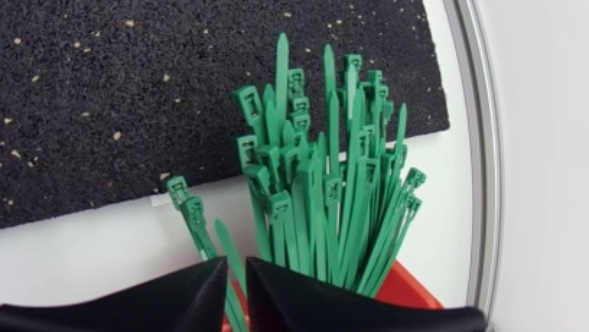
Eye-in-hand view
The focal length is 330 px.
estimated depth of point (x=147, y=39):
7 inches
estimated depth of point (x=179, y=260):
8 inches
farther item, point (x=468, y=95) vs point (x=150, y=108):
point (x=468, y=95)
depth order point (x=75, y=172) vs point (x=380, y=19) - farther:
point (x=380, y=19)
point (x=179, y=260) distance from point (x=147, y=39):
6 inches
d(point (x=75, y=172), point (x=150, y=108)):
2 inches
